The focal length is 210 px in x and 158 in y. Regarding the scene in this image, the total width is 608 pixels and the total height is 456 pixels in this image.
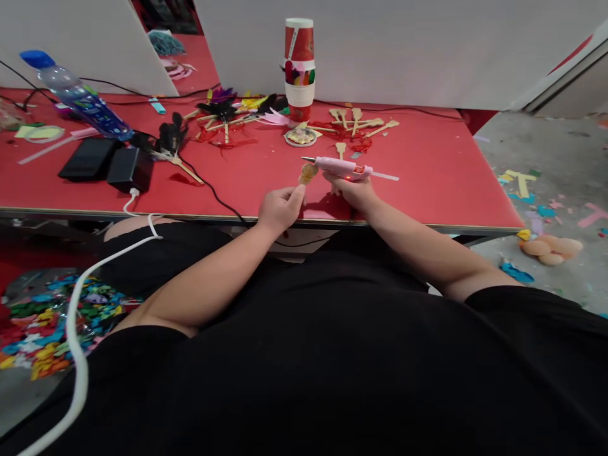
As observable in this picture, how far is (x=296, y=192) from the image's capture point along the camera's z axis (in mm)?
362

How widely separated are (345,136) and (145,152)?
0.522 metres

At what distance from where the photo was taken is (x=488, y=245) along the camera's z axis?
124.1 cm

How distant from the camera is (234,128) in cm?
59.1

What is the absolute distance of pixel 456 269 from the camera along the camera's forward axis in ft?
1.090

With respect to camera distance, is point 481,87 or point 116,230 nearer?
point 116,230

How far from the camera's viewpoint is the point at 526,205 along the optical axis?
1.410 m

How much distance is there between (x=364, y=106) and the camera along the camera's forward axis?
2.155 ft

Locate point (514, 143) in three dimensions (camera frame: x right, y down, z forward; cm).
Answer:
(181.8, -97.0, 172.6)

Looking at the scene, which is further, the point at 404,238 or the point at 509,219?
the point at 509,219

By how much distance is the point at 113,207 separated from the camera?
0.473 metres

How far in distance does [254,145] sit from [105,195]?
380mm

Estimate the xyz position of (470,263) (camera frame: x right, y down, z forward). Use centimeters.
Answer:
(27.0, 7.6, 32.8)

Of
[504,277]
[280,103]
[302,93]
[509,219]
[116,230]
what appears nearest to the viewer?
[504,277]

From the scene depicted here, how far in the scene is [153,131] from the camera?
57.5 centimetres

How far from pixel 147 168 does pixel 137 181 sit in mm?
57

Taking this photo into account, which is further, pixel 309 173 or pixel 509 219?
pixel 509 219

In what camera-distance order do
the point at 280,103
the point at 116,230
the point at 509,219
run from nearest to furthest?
the point at 116,230 → the point at 509,219 → the point at 280,103

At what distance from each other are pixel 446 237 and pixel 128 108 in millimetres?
963

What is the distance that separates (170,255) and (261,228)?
0.167 meters

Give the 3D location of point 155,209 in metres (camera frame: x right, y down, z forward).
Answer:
(-0.325, -0.054, 0.461)

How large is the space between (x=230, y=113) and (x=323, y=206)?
484mm

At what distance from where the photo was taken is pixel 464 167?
0.530 metres
